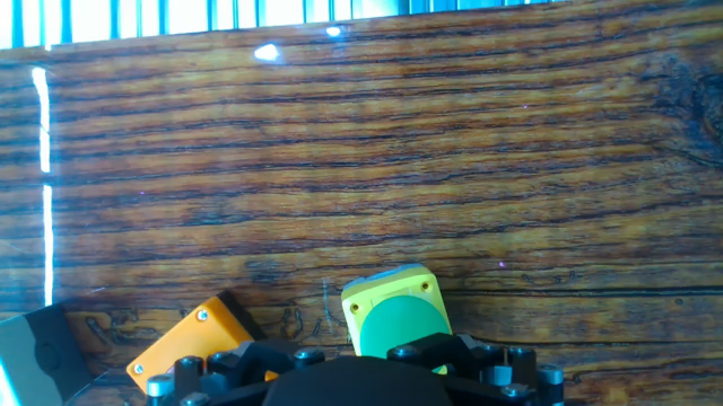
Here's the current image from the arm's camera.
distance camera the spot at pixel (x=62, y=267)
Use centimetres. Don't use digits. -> Forty-two centimetres
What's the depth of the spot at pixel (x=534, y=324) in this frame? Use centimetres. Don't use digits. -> Forty-two centimetres
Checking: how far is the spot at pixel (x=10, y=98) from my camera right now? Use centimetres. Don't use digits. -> Forty-two centimetres
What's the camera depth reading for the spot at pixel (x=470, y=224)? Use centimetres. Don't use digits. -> Forty-two centimetres
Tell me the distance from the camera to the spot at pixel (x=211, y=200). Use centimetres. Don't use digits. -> Forty-two centimetres
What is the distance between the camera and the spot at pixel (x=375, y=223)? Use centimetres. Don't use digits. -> Forty-two centimetres
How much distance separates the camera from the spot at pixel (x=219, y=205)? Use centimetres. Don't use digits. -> Forty-two centimetres
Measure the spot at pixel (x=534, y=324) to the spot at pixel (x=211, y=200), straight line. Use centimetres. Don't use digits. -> Twenty-nine centimetres
